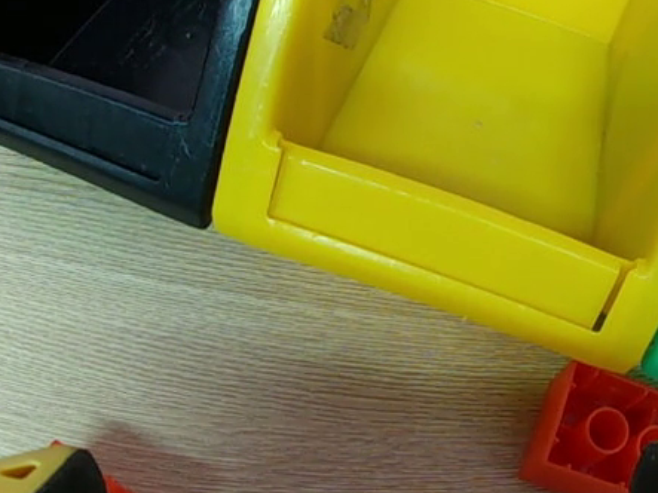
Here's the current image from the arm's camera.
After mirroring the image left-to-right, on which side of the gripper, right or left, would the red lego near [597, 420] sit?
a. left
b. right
a
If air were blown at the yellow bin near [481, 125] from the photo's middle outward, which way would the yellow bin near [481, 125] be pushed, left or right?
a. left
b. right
b
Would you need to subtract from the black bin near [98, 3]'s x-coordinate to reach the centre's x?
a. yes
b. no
b
